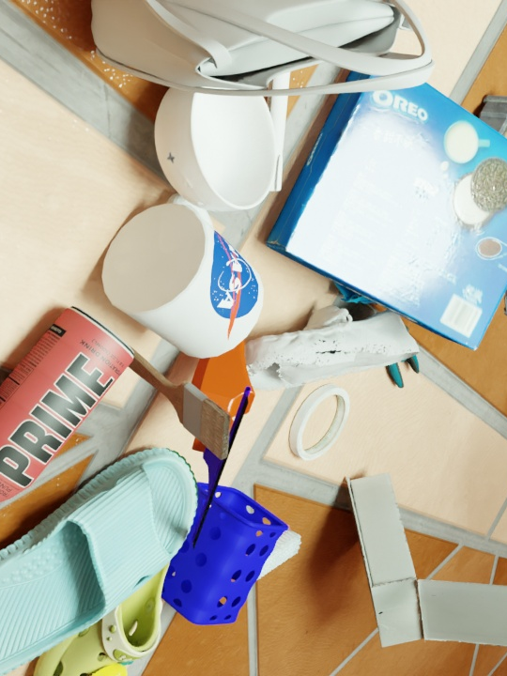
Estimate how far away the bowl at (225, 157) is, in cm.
64.2
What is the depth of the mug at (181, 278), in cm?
67.5
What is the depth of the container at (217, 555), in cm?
86.9
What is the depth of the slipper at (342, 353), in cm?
89.2
